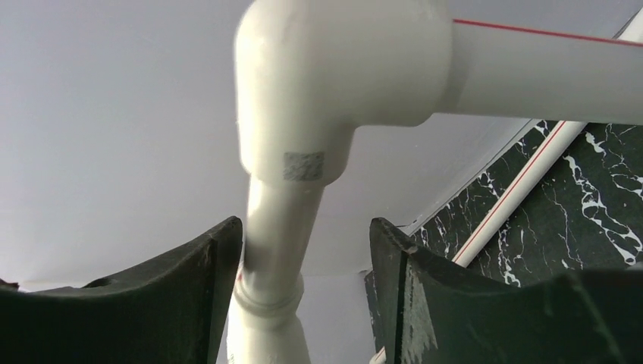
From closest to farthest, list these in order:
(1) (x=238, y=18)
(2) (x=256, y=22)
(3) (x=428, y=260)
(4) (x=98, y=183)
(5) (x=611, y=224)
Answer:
(2) (x=256, y=22) → (3) (x=428, y=260) → (1) (x=238, y=18) → (5) (x=611, y=224) → (4) (x=98, y=183)

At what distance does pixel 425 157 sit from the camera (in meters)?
0.538

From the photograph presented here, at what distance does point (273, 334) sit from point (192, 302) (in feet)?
0.212

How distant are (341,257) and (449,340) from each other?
0.869m

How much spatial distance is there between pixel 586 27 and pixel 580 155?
0.467 ft

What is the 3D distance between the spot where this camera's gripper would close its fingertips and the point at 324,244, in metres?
0.692

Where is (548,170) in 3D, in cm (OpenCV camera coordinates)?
(29.5, -2.0, 42.4)

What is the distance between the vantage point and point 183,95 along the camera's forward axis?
401 millimetres

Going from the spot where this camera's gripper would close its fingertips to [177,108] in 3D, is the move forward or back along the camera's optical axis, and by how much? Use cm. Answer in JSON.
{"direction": "forward", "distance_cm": 26.6}

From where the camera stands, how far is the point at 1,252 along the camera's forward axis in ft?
2.324

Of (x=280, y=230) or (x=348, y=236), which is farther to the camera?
(x=348, y=236)

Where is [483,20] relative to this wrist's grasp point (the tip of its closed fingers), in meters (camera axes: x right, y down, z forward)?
(0.179, -0.193, 0.197)

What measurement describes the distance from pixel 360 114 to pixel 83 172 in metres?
0.565

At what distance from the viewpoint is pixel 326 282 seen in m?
1.053

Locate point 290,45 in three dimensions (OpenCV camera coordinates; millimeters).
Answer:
(-6, -28, 67)

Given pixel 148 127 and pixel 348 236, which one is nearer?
pixel 148 127

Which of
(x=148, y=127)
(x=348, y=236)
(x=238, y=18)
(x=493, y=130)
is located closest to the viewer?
(x=238, y=18)

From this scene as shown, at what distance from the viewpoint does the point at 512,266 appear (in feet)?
1.567

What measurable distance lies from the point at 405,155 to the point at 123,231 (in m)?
0.580

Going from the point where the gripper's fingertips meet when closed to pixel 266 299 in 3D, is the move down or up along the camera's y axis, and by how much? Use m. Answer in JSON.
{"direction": "down", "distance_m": 0.030}

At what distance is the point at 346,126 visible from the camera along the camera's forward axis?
8.0 centimetres

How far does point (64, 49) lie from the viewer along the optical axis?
0.337m

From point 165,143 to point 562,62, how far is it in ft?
1.559

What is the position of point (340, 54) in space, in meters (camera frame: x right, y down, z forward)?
(0.004, -0.027, 0.068)

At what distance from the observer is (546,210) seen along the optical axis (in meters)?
0.430

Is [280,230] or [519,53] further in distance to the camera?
[280,230]

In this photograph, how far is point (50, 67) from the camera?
0.351 metres
